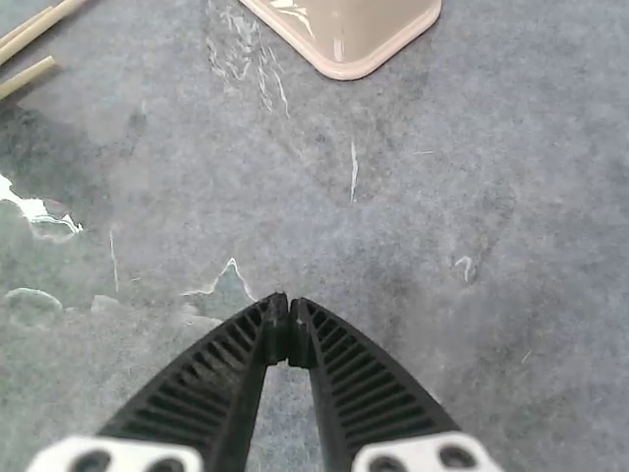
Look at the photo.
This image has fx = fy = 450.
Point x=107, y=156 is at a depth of 20.9 cm.
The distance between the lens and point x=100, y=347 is 17.7 cm.
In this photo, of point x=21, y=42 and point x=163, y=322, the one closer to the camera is point x=163, y=322.
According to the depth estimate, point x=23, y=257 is 19.6 cm from the camera.
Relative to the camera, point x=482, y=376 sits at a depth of 15.5 cm.
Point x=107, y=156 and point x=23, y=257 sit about 5.7 cm from each other.
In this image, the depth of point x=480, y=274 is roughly 16.8 cm.
